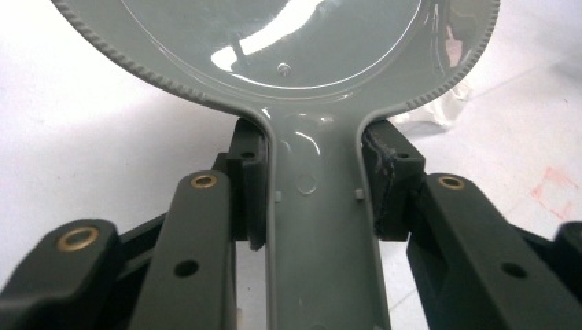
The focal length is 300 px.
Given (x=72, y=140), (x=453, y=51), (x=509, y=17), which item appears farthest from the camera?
(x=509, y=17)

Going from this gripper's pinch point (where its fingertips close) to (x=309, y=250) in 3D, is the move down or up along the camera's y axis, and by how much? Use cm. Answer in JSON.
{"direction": "down", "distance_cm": 3.0}

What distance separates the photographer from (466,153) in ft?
0.785

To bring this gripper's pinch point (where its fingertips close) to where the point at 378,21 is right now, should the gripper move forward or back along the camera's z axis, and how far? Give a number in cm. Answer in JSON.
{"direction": "forward", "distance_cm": 2.8}

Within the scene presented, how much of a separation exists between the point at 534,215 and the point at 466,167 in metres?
0.056

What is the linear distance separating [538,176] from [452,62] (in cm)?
18.2

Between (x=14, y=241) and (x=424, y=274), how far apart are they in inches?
7.62

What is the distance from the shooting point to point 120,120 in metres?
0.204

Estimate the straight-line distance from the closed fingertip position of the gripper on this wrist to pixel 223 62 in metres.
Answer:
0.049

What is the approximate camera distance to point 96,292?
5.3 centimetres

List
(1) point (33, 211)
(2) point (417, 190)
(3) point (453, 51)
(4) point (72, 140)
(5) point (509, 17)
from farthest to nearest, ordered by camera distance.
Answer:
(5) point (509, 17) → (4) point (72, 140) → (1) point (33, 211) → (3) point (453, 51) → (2) point (417, 190)

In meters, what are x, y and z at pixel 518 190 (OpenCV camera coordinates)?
(0.174, 0.019, 0.226)

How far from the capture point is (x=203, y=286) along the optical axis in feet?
0.166

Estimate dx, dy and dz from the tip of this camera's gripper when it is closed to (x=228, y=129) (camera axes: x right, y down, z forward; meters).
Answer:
(-0.050, -0.021, 0.108)

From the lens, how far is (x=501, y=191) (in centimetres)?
22.3

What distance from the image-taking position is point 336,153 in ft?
0.330

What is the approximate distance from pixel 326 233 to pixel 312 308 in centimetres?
2.1

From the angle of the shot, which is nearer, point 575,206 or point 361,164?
point 361,164

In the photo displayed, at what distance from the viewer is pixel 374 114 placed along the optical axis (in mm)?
105

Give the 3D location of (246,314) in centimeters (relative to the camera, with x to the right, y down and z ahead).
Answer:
(-2.3, 7.6, 15.3)

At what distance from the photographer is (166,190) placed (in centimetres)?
18.2

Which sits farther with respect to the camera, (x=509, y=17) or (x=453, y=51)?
(x=509, y=17)

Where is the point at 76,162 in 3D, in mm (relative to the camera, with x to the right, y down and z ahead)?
(-132, -1, 182)

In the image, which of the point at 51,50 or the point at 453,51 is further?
the point at 51,50

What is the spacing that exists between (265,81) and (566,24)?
0.493 m

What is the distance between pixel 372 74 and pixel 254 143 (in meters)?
0.068

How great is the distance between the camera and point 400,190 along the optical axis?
0.085m
